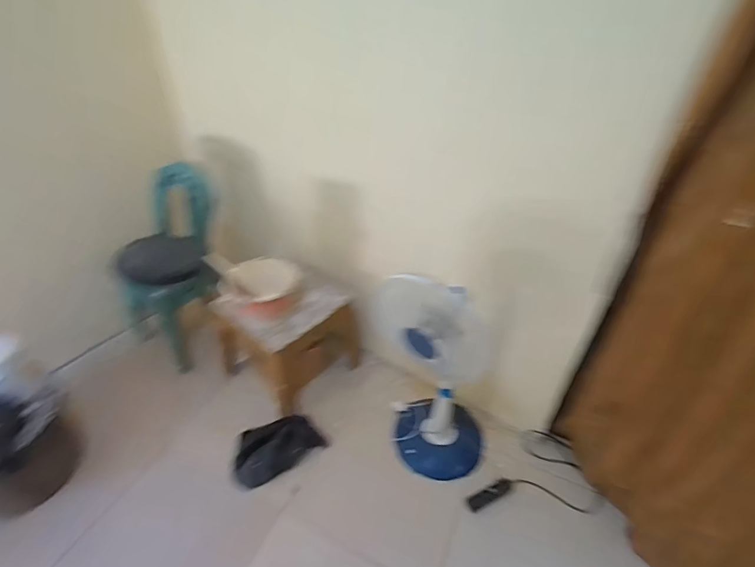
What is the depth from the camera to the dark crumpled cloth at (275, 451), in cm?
174.7
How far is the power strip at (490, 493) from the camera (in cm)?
161.3
